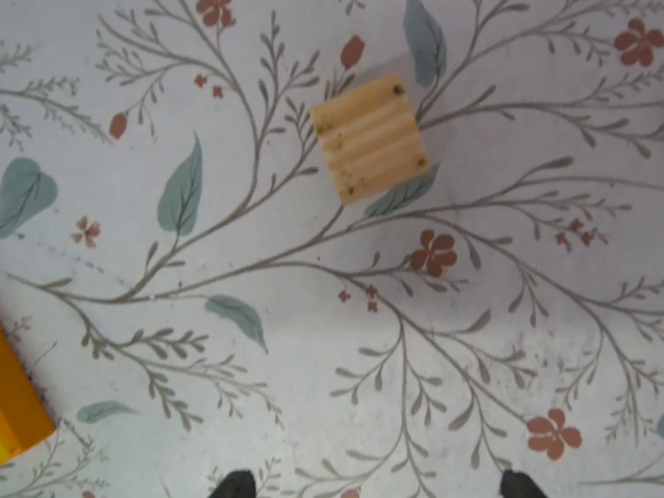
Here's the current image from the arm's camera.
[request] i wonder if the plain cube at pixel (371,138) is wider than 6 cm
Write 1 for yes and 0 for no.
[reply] 0
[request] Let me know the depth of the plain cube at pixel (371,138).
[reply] 12.4 cm
